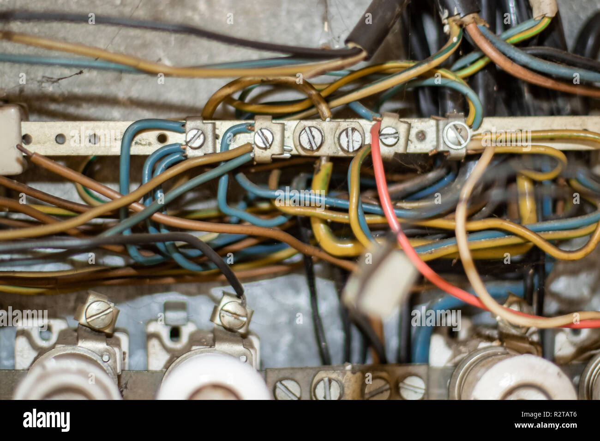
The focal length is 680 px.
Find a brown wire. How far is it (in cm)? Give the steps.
Position in the image: (189, 221)
Edges: (31, 159), (355, 267)
Size in pixels = √((355 − 31)² + (267 − 159)²) = 342 px
Actual size ≈ 11.4 cm
Distance from the camera = focal length × actual size ÷ size in pixels = 680 × 11.4 ÷ 342 = 22.7 cm
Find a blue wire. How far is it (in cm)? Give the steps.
Position in the image: (318, 199)
Edges: (239, 182), (417, 217)
Size in pixels = √((417 − 239)² + (217 − 182)²) = 181 px
Actual size ≈ 6.2 cm
Distance from the camera = focal length × actual size ÷ size in pixels = 680 × 6.2 ÷ 181 = 23.3 cm
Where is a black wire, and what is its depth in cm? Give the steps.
Position in the image: (314, 297)
Edges: (299, 216), (326, 365)
Size in pixels = √((326 − 299)² + (365 − 216)²) = 151 px
Actual size ≈ 5.7 cm
Distance from the camera = focal length × actual size ÷ size in pixels = 680 × 5.7 ÷ 151 = 25.7 cm
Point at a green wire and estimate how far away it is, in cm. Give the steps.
Position in the image: (487, 59)
Edges: (458, 75), (549, 21)
Size in pixels = √((549 − 458)² + (75 − 21)²) = 106 px
Actual size ≈ 3.7 cm
Distance from the camera = focal length × actual size ÷ size in pixels = 680 × 3.7 ÷ 106 = 23.7 cm
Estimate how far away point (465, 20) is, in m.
0.227
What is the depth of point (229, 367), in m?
0.215
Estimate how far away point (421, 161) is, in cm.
24.1
